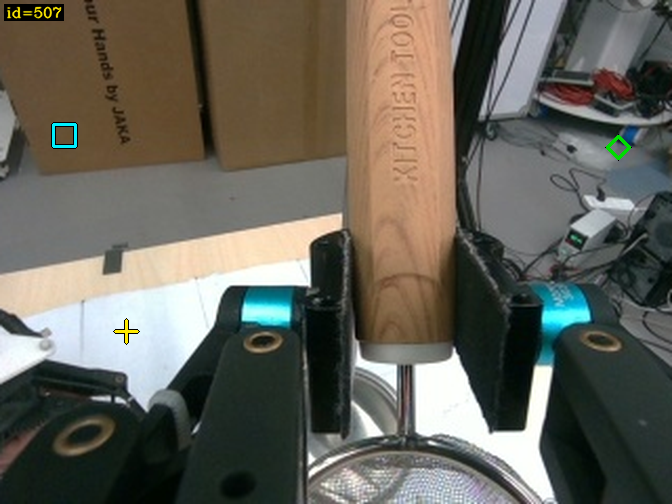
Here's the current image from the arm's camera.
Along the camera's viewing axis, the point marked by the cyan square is 1.7 meters out.
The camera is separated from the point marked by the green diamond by 2.4 meters.
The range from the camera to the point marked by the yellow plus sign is 0.5 meters.
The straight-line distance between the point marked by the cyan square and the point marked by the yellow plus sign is 1.5 meters.
